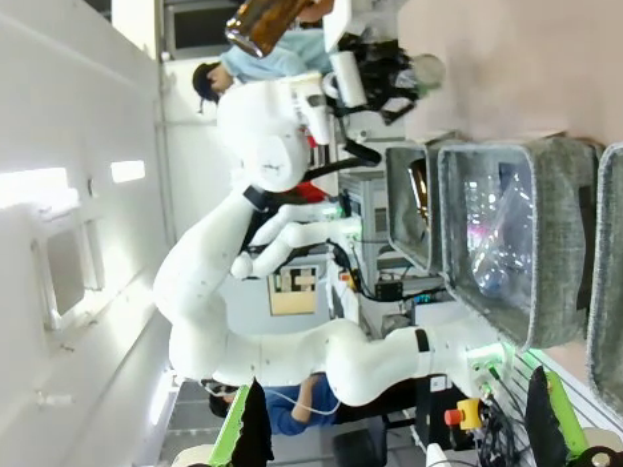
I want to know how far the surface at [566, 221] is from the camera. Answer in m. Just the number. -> 0.44
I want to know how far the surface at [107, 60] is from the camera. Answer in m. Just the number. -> 4.22
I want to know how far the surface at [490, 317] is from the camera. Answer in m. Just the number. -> 0.58
